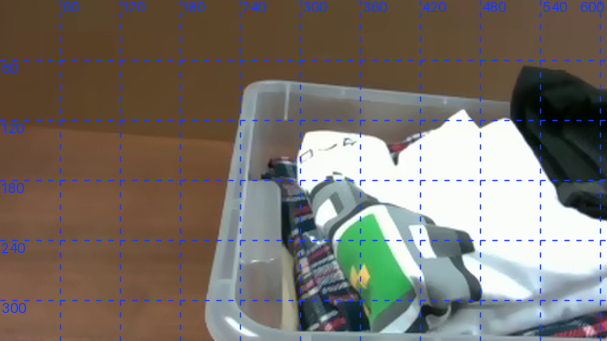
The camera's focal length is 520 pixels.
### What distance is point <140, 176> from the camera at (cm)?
Measured from the camera, point <140, 176> is 52.7 cm away.

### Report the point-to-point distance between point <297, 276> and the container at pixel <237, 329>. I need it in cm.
The Euclidean distance from point <297, 276> to the container at pixel <237, 329> measures 12.9 cm.

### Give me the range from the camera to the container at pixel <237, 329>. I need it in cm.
The estimated depth of the container at pixel <237, 329> from the camera is 16.0 cm.

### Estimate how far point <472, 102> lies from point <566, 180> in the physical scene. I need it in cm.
distance from point <566, 180> to point <472, 102> is roughly 9.8 cm

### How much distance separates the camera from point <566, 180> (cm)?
The depth of point <566, 180> is 33.4 cm.

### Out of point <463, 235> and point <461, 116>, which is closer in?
Of point <463, 235> and point <461, 116>, the lower depth value goes to point <463, 235>.

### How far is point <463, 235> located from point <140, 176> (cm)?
The distance from point <463, 235> to point <140, 176> is 38.0 cm.

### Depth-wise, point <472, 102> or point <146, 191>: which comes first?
Of point <472, 102> and point <146, 191>, the one in front from the camera's view is point <472, 102>.

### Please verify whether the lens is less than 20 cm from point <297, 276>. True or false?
false

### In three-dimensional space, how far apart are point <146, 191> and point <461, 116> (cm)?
The Euclidean distance from point <146, 191> to point <461, 116> measures 30.4 cm.

